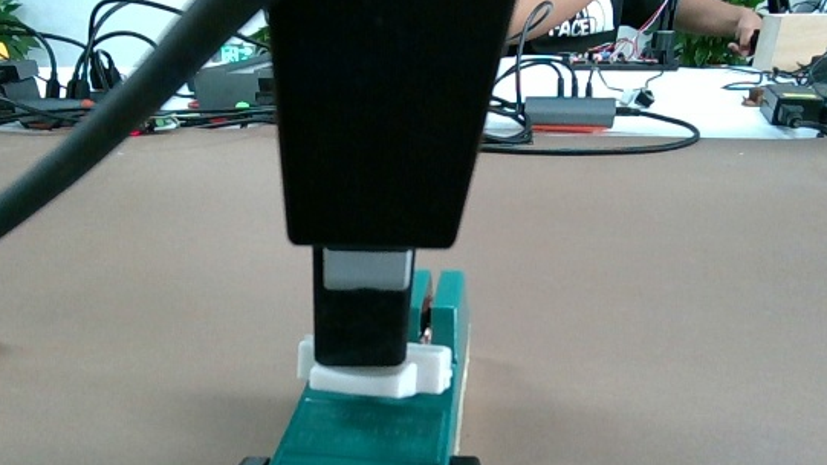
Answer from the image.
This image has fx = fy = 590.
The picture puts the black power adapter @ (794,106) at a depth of 25 inches.
